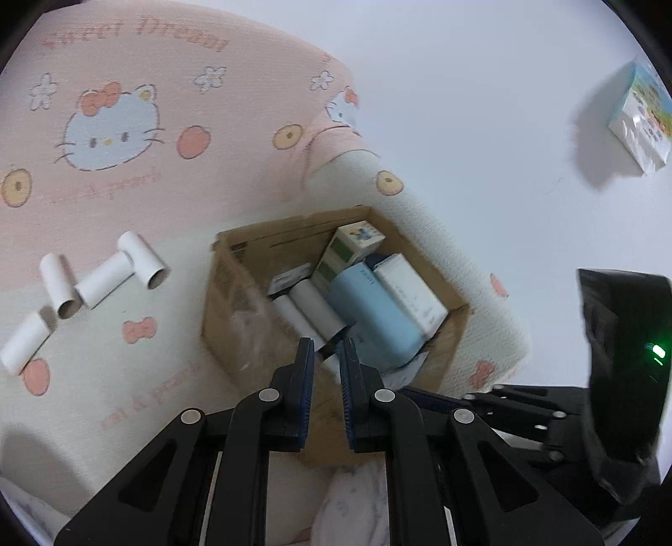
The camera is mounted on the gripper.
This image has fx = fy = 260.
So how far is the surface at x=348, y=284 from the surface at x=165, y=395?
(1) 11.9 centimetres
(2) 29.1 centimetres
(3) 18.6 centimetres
(2)
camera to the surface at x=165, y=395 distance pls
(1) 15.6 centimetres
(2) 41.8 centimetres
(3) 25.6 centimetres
(3)
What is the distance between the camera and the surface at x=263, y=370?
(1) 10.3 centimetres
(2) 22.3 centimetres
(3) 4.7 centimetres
(2)
